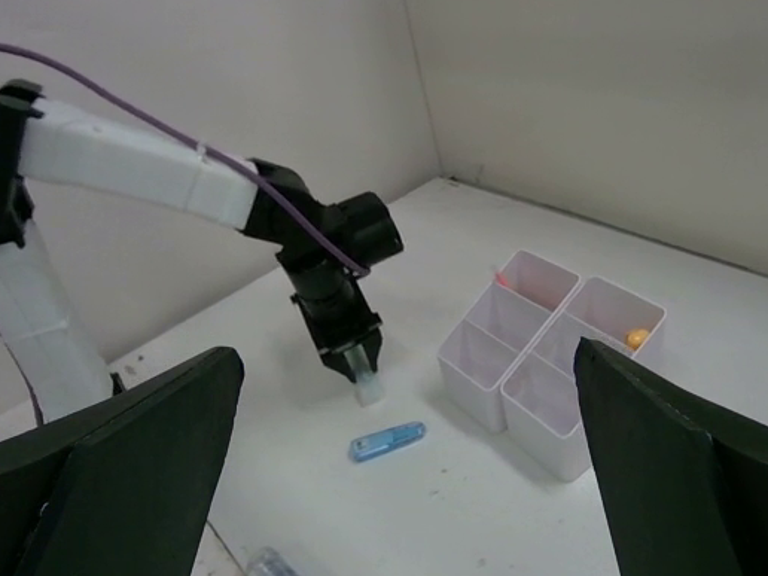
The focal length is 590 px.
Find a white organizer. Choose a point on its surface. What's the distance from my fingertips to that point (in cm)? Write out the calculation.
Where the fingertips would meet: at (406, 355), depth ≈ 14.9 cm
White organizer: at (505, 360), depth ≈ 63.2 cm
Ahead = object depth - fingertip depth = 63.2 - 14.9 = 48.3 cm
Right of the fingertips ≈ 8.9 cm
Down from the fingertips ≈ 6.8 cm
Total distance = √(ahead² + right² + down²) = √(48.3² + 8.9² + 6.8²) = 49.6 cm
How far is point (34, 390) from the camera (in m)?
0.513
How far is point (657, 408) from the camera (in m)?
0.096
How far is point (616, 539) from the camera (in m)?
0.118
